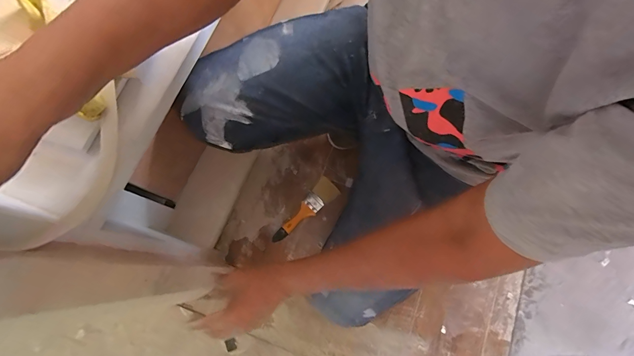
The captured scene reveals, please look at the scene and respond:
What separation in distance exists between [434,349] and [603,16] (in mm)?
654

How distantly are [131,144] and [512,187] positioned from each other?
0.356 m

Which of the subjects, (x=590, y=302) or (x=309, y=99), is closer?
(x=309, y=99)

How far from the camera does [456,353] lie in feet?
2.083

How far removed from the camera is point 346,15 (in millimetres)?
474

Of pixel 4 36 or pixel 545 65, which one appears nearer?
pixel 545 65

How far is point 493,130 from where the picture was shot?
12.36 inches

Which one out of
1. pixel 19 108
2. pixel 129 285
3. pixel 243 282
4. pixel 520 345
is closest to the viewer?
pixel 19 108

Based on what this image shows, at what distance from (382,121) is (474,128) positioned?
14.5 cm

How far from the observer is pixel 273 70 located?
1.483ft

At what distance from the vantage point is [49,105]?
0.607ft

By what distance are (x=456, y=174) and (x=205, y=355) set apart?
62.1 cm

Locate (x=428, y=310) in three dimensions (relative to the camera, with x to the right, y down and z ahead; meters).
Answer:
(0.238, 0.284, 0.656)

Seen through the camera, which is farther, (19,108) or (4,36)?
(4,36)

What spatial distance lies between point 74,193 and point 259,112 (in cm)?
25.3

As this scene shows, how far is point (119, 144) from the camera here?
1.023ft

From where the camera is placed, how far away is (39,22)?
0.945 ft

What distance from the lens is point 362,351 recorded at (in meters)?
0.640

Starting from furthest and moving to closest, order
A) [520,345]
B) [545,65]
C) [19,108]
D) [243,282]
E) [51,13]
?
[520,345], [243,282], [51,13], [545,65], [19,108]

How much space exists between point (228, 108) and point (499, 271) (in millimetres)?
397

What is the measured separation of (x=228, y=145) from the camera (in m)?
0.513

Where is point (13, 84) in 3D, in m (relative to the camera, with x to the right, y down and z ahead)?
(-0.171, -0.052, 0.172)

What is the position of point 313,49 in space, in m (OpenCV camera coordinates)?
(-0.006, -0.190, 0.453)
